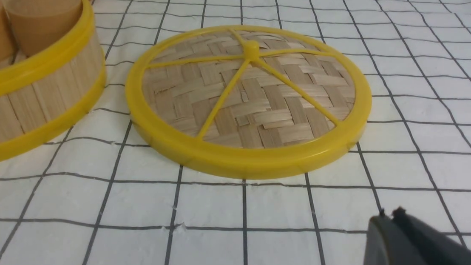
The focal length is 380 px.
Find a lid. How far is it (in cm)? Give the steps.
Pixel: (250, 98)
Endpoints: (127, 102), (371, 102)
Size in the image = 371 - 127 = 244 px
Physical size ≈ 20.6 cm
Depth = focal length * physical size / size in the image = 380 * 20.6 / 244 = 32.1 cm
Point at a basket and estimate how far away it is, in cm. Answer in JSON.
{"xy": [24, 98], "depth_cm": 28.0}
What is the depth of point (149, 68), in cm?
35.8
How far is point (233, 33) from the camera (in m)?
0.394
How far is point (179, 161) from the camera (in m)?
0.295
